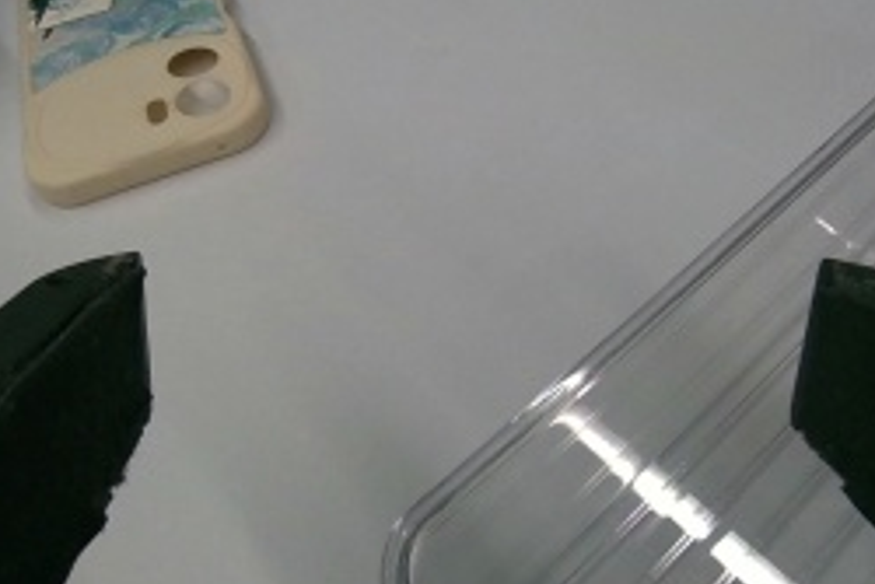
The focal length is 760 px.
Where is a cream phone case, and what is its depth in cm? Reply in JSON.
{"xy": [145, 103], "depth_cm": 25.7}
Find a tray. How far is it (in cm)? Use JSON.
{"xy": [645, 522], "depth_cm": 15.8}
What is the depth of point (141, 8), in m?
0.287
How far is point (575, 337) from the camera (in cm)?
18.7
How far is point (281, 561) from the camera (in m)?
0.164
